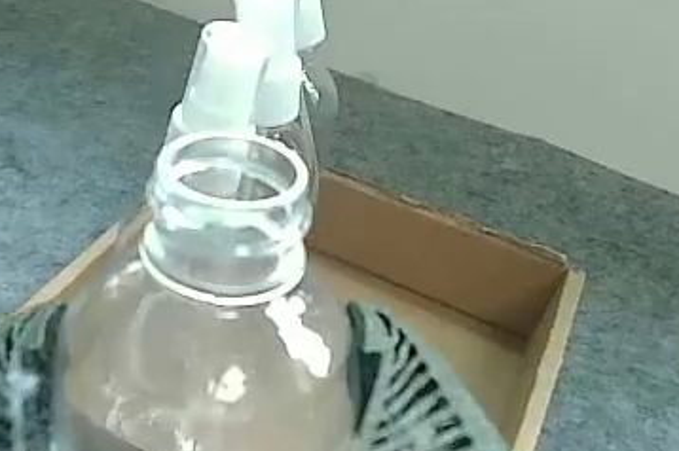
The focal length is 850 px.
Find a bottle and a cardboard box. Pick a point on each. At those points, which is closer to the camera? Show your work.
Bottle: pixel (205, 408), depth ≈ 10.4 cm
Cardboard box: pixel (492, 298), depth ≈ 33.6 cm
Comparison: 10.4 < 33.6
Closer to the camera: bottle
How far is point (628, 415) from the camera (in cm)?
31.5
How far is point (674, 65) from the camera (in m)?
0.416
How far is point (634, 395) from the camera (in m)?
0.324
